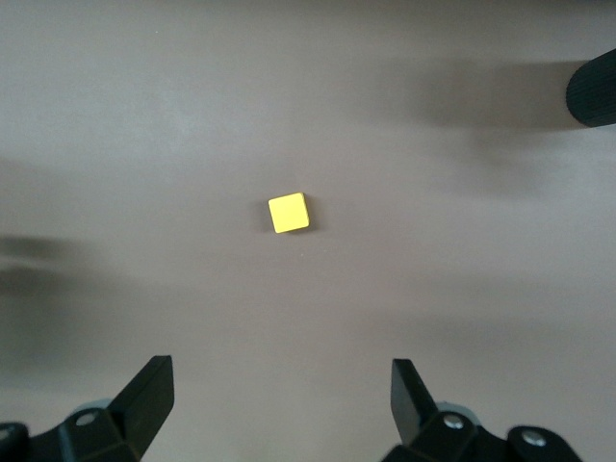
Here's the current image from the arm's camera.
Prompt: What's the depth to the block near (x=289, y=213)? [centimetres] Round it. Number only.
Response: 54

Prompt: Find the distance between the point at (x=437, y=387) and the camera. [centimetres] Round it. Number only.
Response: 61

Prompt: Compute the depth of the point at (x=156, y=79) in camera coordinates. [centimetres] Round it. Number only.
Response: 57

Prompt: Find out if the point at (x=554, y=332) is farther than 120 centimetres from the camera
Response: no

